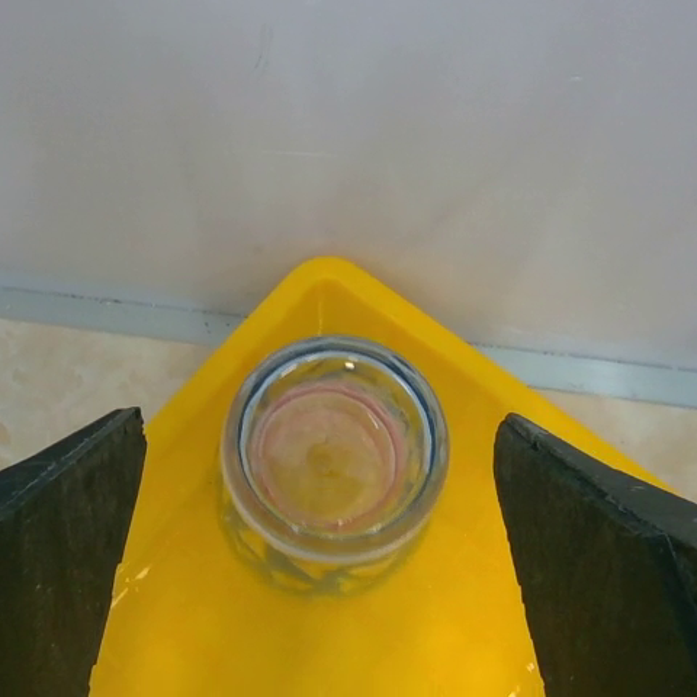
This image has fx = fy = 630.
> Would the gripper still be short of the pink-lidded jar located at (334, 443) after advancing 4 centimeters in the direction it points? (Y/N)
N
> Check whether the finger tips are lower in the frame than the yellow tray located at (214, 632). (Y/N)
N.
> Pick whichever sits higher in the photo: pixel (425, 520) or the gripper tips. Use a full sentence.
In the photo, the gripper tips appear higher than pixel (425, 520).
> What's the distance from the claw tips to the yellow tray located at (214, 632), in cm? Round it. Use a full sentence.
The Euclidean distance from the gripper fingertips to the yellow tray located at (214, 632) is 16 centimeters.
